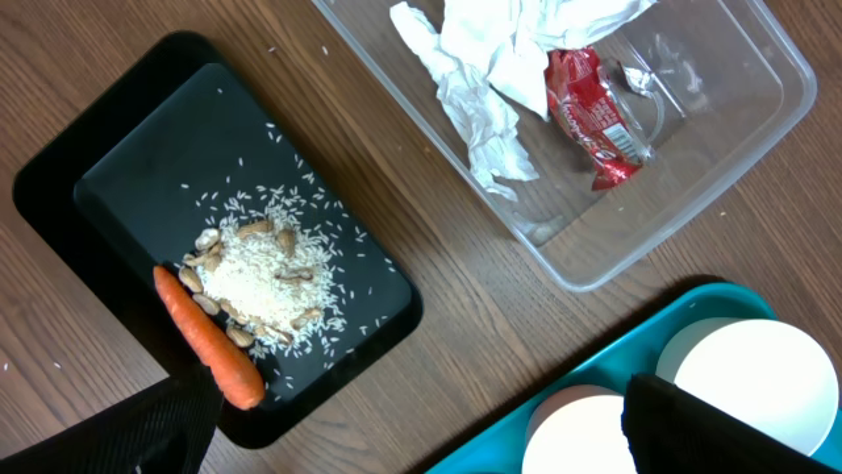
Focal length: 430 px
required lateral move for the black tray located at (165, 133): left
side offset from the gripper to the red wrapper: right: 116 mm
the carrot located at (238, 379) from gripper fingertips: 281 mm
